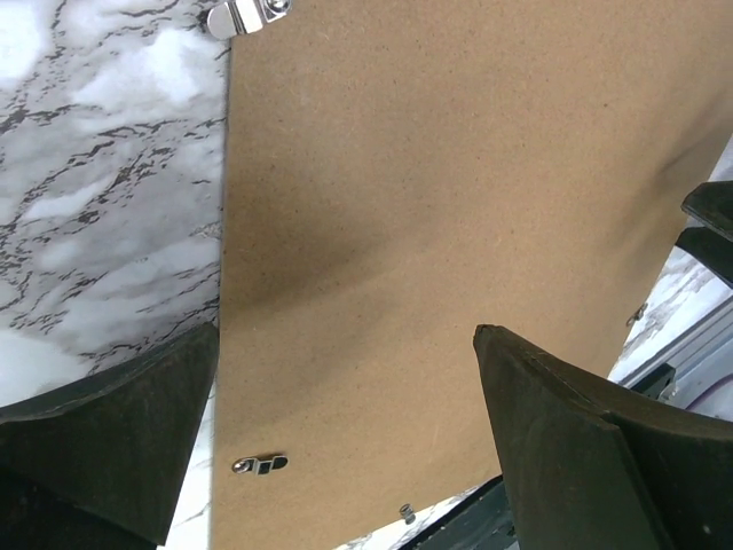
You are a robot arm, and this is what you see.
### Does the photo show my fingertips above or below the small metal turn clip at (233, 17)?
below

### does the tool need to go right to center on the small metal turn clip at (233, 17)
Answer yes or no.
no

